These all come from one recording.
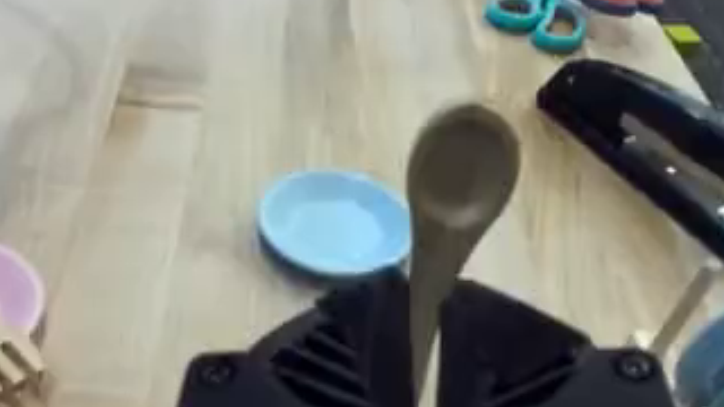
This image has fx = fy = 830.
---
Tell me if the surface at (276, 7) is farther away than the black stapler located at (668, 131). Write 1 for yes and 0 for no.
1
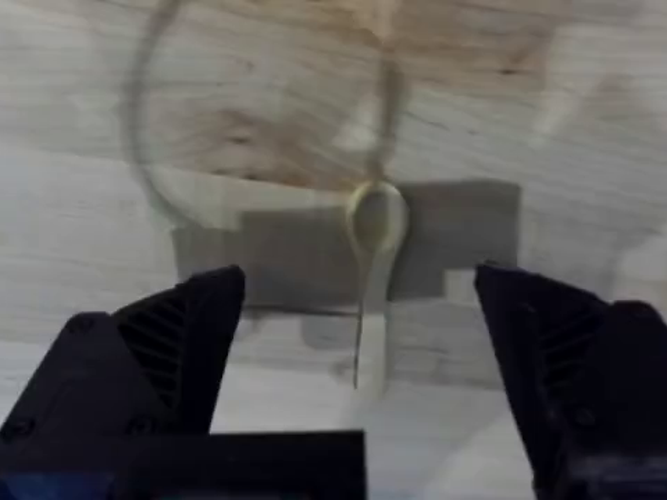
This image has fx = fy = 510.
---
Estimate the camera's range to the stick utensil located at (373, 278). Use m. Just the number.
0.22
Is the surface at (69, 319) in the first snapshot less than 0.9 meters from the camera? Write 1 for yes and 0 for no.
1
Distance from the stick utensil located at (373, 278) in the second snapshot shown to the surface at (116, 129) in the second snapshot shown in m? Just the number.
0.12
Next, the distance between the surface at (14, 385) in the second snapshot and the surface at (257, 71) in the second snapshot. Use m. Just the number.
0.19
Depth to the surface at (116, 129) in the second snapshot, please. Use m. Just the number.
0.19
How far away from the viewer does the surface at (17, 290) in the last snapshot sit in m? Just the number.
0.22
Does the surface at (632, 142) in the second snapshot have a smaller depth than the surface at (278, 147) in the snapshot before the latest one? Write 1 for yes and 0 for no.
1
